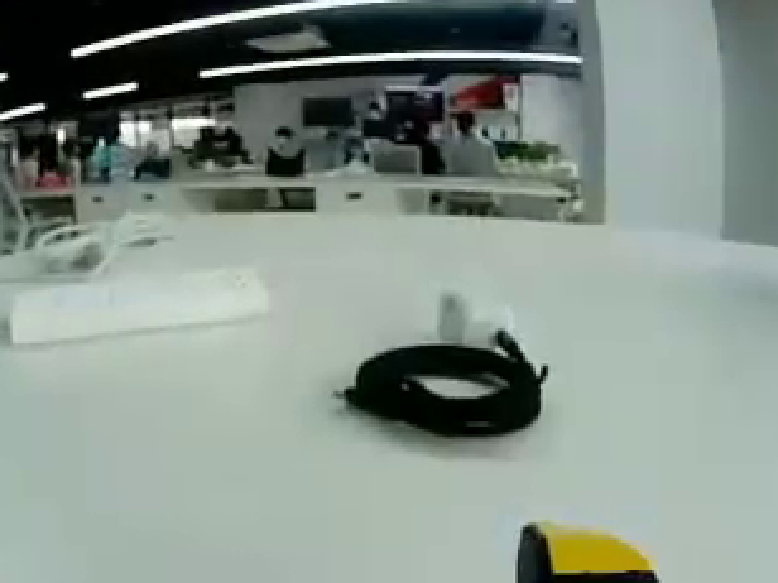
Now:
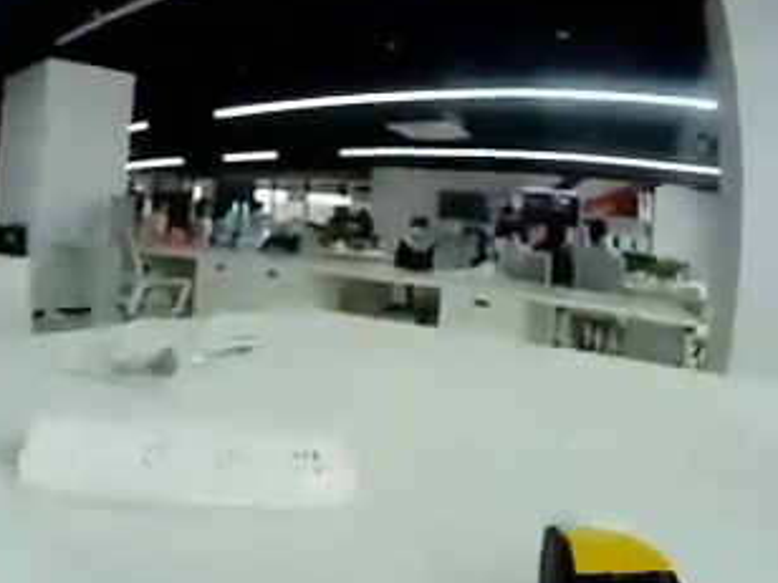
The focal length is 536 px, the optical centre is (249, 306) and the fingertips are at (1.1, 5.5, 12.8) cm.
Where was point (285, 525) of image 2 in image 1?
[228, 329]
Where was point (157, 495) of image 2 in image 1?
[122, 326]
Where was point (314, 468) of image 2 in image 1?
[242, 287]
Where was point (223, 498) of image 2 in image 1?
[176, 319]
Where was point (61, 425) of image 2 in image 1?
[35, 293]
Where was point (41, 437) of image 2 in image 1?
[22, 304]
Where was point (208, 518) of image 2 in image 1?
[168, 333]
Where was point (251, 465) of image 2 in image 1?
[193, 290]
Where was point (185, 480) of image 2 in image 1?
[145, 309]
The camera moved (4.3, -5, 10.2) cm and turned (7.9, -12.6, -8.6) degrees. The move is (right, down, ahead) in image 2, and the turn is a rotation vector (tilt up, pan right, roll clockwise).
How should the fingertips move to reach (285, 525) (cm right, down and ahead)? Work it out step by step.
Same point in image 1: (228, 329)
Lens distortion: too large to triangulate
Depth by eye ≈ 28.6 cm
Right of the camera ≈ 2.0 cm
Down from the camera ≈ 12.5 cm
From the fingertips = (right, down, depth) − fingertips = (2.0, 12.5, 28.6) − (1.1, 5.5, 12.8) = (0.9, 7.0, 15.8) cm
If I closed now, would that point be between the fingertips? no
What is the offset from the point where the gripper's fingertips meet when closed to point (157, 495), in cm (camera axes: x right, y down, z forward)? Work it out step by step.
Same point in image 1: (122, 326)
Lens distortion: too large to triangulate
Depth by eye ≈ 30.2 cm
Right of the camera ≈ -5.5 cm
Down from the camera ≈ 11.3 cm
From the fingertips = (right, down, depth) − fingertips = (-5.5, 11.3, 30.2) − (1.1, 5.5, 12.8) = (-6.6, 5.8, 17.4) cm
If I closed now, would that point be between the fingertips? no
